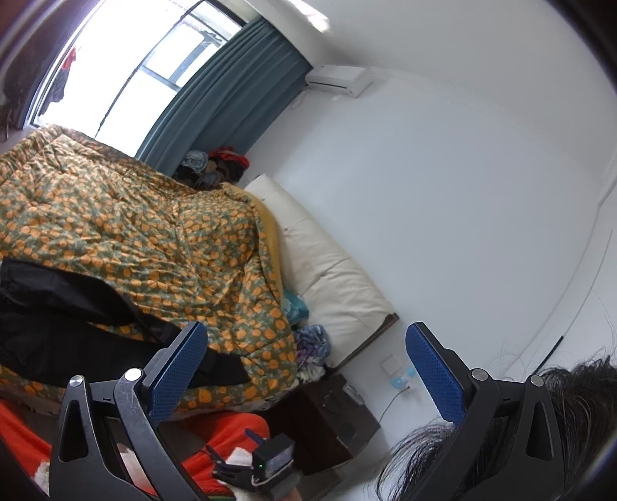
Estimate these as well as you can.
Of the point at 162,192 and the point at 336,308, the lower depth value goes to the point at 336,308.
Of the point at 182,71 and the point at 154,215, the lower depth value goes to the point at 154,215.
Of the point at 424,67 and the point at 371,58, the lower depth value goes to the point at 424,67.
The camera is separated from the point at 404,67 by 1.57 m.
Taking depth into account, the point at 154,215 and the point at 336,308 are 1.17 m apart.
